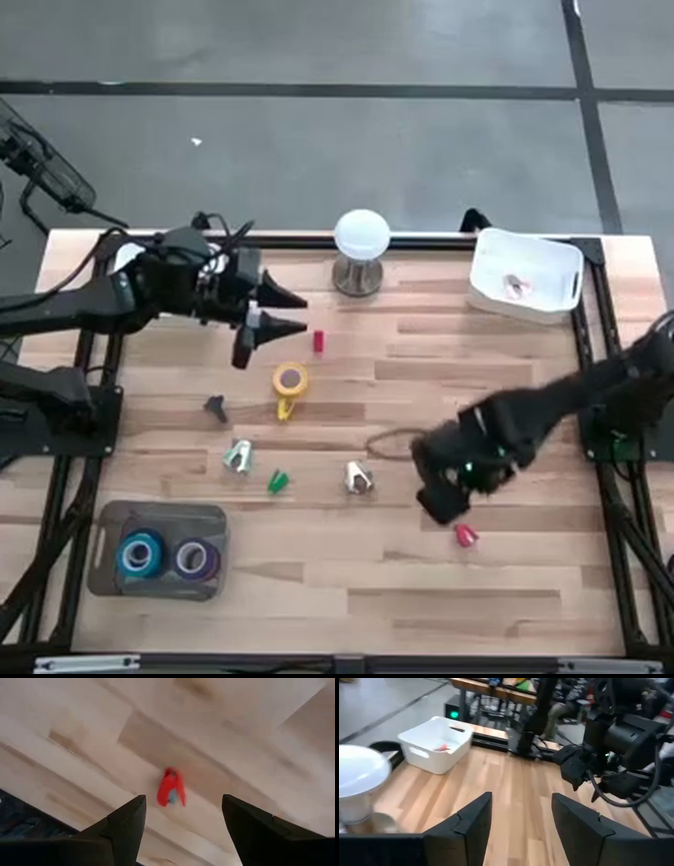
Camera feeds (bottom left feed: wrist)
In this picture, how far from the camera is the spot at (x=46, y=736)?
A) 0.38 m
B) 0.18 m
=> B)
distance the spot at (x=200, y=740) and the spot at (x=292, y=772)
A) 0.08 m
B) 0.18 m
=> A)
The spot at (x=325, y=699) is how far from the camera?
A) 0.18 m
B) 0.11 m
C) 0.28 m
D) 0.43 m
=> B)
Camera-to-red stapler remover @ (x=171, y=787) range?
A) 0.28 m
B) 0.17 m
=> B)
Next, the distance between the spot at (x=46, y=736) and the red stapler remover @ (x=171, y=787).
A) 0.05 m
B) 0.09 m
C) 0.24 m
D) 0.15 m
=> D)
